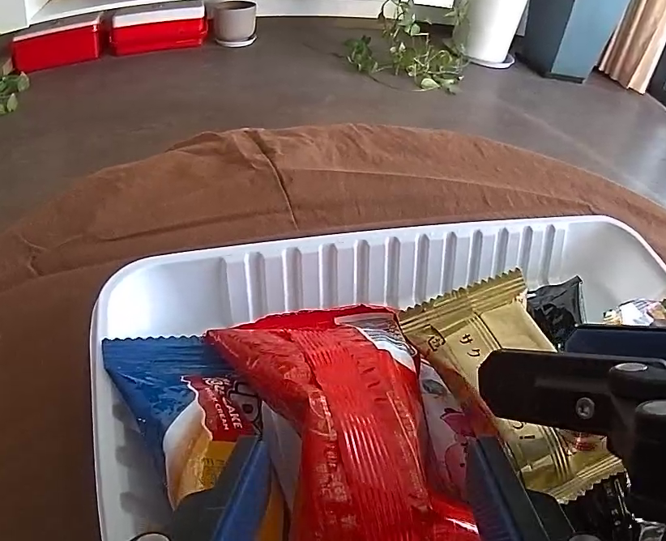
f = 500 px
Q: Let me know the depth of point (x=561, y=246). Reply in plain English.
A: From the viewpoint of this photo, point (x=561, y=246) is 0.26 m away.
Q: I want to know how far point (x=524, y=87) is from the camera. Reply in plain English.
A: Seen from the camera, point (x=524, y=87) lies at a depth of 2.01 m.
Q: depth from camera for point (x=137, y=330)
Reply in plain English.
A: In camera coordinates, point (x=137, y=330) has a depth of 0.19 m.
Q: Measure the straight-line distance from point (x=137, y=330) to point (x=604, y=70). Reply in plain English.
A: The distance separating point (x=137, y=330) and point (x=604, y=70) is roughly 3.07 m.
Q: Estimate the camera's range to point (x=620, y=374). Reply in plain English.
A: The image puts point (x=620, y=374) at a depth of 0.09 m.
